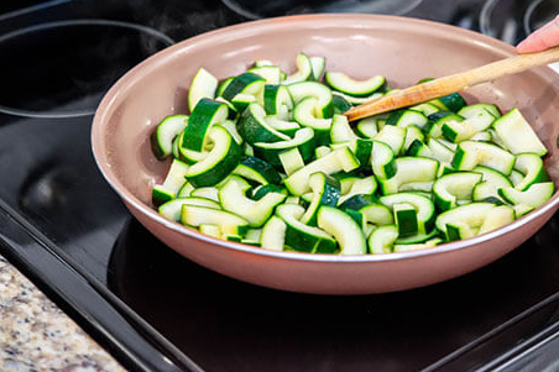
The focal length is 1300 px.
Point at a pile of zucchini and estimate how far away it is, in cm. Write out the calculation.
Pixel: (340, 164)
Edge pixels: (155, 153), (552, 183)
Apparent span = √((552 − 155)² + (183 − 153)²) = 398 px
True span ≈ 22.7 cm
Depth = focal length × true span ÷ apparent span = 1300 × 22.7 ÷ 398 = 74.1 cm
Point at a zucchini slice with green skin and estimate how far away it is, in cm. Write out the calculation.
Pixel: (322, 166)
Edge pixels: (286, 186), (353, 153)
Apparent span = √((353 − 286)² + (186 − 153)²) = 75 px
True span ≈ 4.2 cm
Depth = focal length × true span ÷ apparent span = 1300 × 4.2 ÷ 75 = 72.8 cm
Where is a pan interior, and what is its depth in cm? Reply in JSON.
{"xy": [345, 56], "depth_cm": 83.8}
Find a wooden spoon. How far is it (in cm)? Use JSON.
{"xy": [477, 76], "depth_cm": 76.1}
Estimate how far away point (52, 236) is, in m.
0.710
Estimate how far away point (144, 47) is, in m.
0.894
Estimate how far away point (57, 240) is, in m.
0.708
